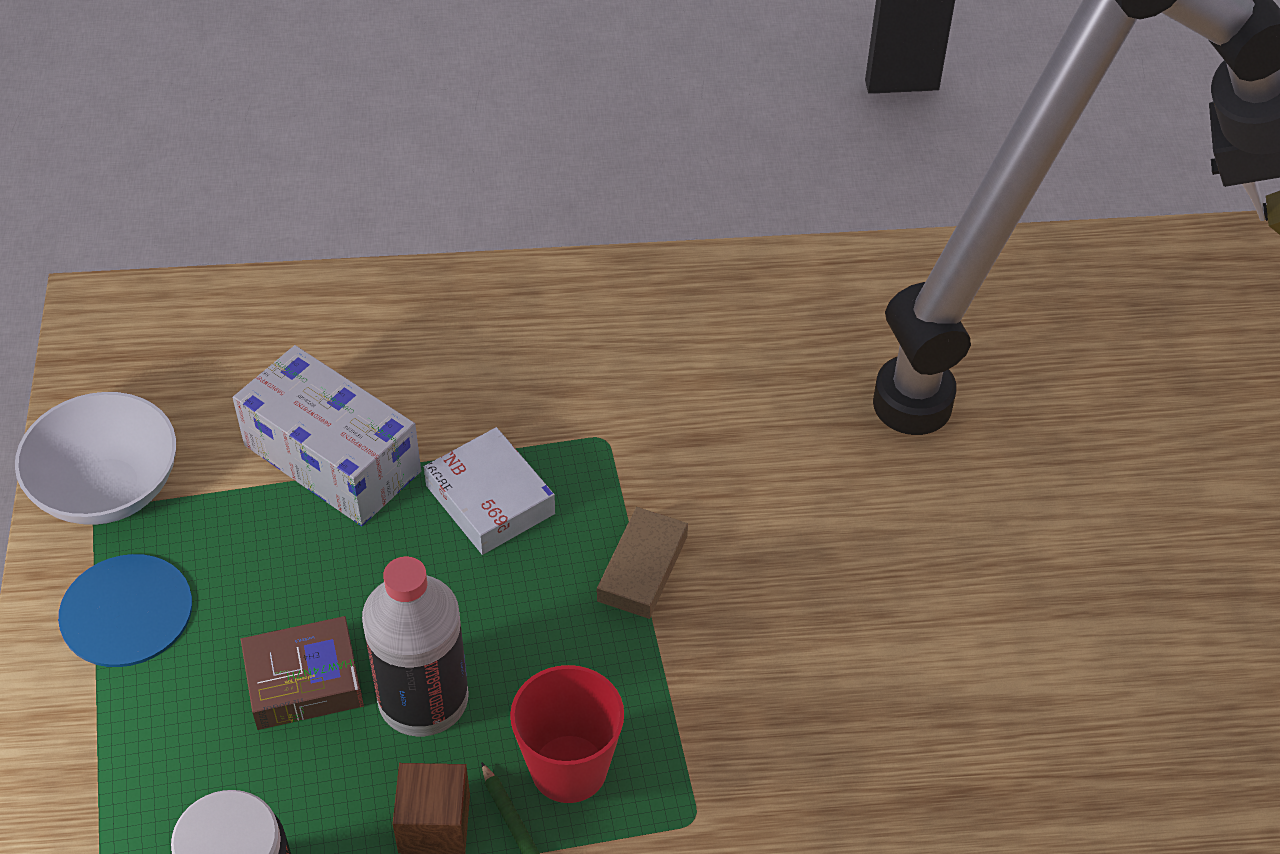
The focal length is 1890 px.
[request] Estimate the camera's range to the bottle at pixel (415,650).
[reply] 1.34 m.
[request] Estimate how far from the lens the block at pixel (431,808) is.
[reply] 1.34 m.
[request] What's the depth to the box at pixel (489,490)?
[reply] 1.55 m.
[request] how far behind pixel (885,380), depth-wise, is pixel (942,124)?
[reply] 1.26 m.
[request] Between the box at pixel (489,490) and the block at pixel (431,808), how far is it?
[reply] 0.30 m.
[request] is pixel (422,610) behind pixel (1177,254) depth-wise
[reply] No.
